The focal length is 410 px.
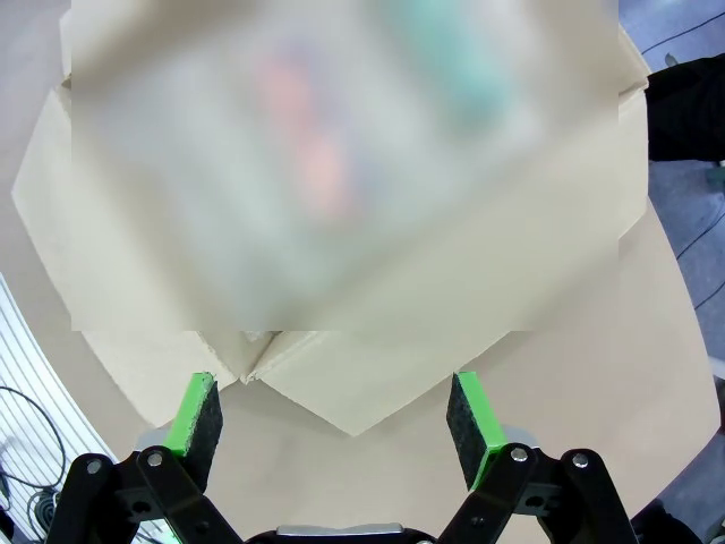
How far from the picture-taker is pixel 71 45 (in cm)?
22.4

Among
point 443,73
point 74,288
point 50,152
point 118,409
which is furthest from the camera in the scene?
point 118,409

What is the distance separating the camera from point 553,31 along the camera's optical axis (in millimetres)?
282

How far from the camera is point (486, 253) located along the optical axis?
0.832 ft

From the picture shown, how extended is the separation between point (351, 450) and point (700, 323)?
170.3cm

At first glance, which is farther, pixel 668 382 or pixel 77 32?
pixel 668 382

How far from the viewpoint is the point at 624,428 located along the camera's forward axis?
363mm

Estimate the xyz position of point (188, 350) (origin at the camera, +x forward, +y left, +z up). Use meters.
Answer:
(0.232, 0.106, -0.043)

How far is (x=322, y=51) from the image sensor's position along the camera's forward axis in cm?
30.5

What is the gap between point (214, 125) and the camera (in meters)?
0.307

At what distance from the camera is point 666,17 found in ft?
3.906

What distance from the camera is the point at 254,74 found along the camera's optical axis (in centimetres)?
30.4

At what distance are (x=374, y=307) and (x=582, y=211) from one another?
172 millimetres

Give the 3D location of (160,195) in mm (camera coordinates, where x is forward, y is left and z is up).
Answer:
(279, 153, 64)

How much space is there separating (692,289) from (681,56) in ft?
3.408

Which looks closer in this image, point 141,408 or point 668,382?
point 141,408

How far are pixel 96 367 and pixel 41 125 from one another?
23.2 centimetres

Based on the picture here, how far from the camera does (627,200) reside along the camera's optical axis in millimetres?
288

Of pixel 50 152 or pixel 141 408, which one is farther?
pixel 141 408

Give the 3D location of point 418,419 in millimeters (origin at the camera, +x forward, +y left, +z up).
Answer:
(351, -50, -124)

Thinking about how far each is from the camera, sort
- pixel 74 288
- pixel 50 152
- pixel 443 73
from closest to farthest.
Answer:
pixel 50 152
pixel 74 288
pixel 443 73

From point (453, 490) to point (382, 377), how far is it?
0.172 meters
